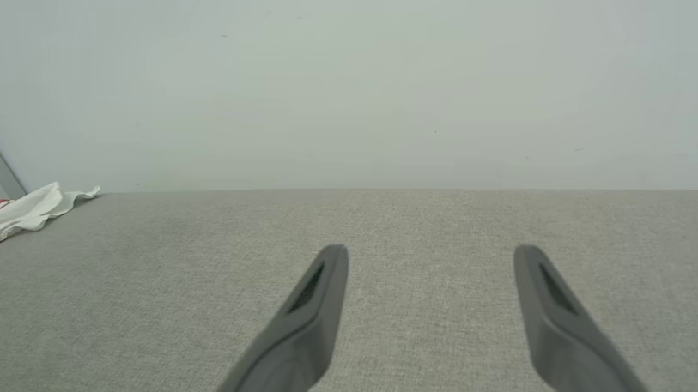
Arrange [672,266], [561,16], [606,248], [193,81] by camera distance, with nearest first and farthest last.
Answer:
1. [672,266]
2. [606,248]
3. [561,16]
4. [193,81]

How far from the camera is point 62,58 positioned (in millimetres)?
742

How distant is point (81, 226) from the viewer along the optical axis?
0.525 metres

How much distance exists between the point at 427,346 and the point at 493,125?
1.285 feet

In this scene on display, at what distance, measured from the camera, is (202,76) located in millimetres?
675

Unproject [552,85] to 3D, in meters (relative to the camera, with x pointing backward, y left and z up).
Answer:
(-0.514, -0.260, 0.144)

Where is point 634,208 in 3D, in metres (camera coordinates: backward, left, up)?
(-0.356, -0.268, -0.009)

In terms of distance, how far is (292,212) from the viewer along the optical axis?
459 millimetres

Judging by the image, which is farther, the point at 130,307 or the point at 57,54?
the point at 57,54

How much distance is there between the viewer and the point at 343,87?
0.609 metres

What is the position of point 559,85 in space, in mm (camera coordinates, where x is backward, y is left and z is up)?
(-511, -268, 144)

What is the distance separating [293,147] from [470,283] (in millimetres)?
443

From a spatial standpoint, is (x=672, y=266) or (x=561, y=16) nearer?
(x=672, y=266)

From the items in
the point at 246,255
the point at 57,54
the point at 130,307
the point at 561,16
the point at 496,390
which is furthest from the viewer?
the point at 57,54

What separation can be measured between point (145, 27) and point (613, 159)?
0.685 meters

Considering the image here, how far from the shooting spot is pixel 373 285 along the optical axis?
1.043 ft

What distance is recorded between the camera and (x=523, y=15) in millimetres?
493

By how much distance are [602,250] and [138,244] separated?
428 mm

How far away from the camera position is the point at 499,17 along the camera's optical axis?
19.79 inches

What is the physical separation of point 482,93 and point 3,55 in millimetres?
771

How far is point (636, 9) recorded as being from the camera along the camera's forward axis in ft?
1.470

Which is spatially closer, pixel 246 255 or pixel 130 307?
pixel 130 307

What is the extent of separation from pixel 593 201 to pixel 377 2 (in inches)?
14.08
